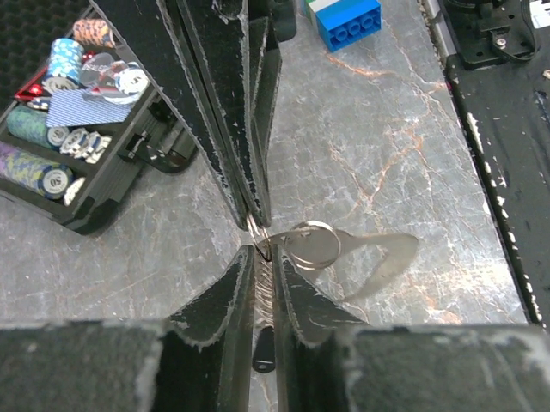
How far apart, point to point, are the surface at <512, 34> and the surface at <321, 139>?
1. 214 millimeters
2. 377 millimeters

1

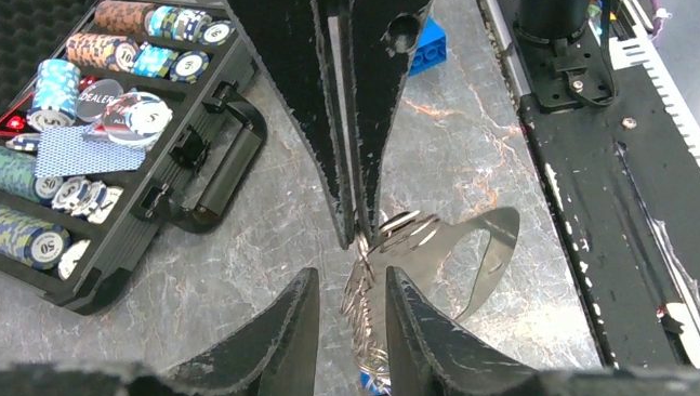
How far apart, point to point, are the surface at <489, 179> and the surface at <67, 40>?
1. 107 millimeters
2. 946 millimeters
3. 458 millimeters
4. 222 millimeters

3

